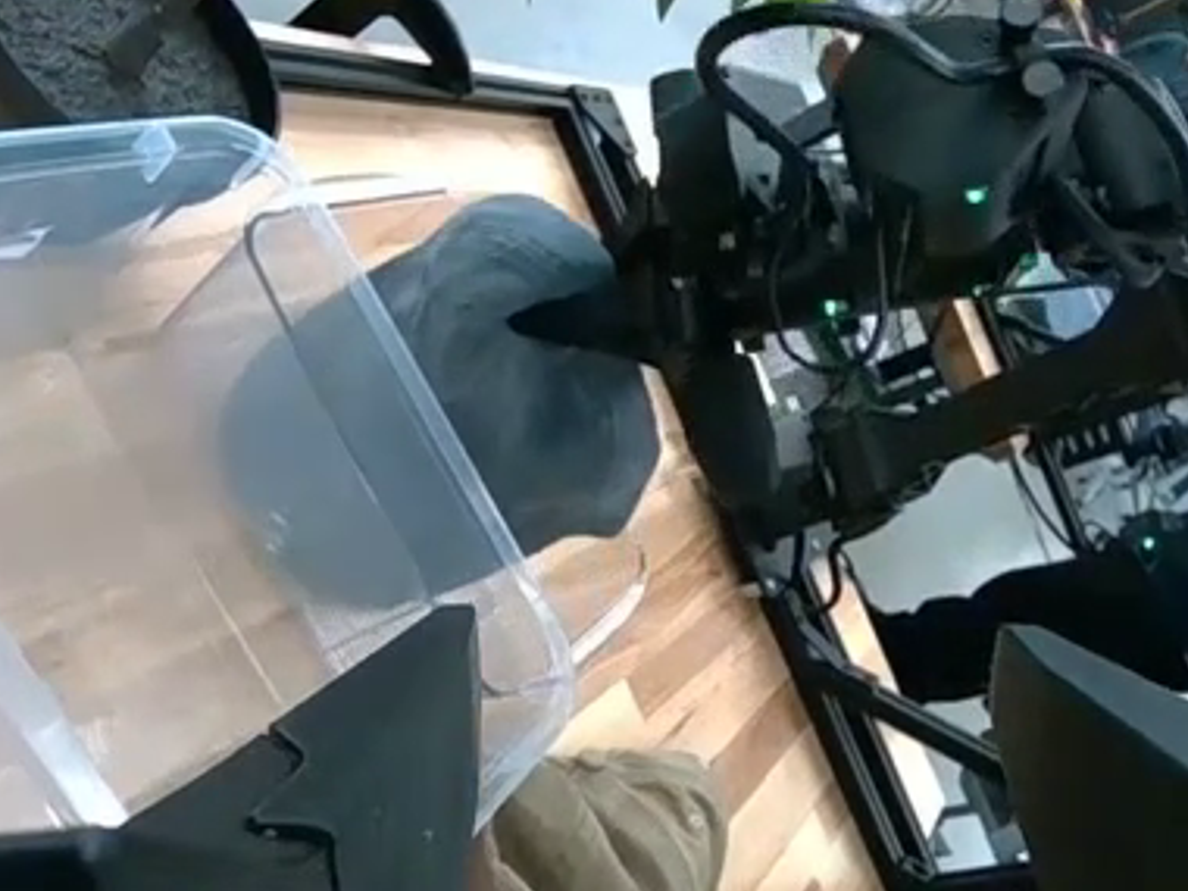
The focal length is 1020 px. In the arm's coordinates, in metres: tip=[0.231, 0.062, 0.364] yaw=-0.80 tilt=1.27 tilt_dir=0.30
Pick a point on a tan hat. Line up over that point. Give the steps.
Tan hat: pixel (601, 861)
Where the gripper would land: left of the picture
Gap right in the picture ~ 0.307 m
Gap up in the picture ~ 0.121 m
Picture right, in the arm's axes = (cos(yaw), sin(yaw)) = (cos(-0.80), sin(-0.80)) = (0.697, -0.717)
Picture up, in the arm's axes = (-sin(yaw), cos(yaw)) = (0.717, 0.697)
Move = gap right * picture right + gap up * picture up = 0.307 * (0.697, -0.717) + 0.121 * (0.717, 0.697) = (0.301, -0.136) m
Goal = tip + move = (0.231, 0.062) + (0.301, -0.136) = (0.532, -0.074) m
Length of the move = sqrt(0.301**2 + (-0.136)**2) = 0.330 m
Lined up before moving (within 0.02 m)? 0.330 >= 0.02, so no
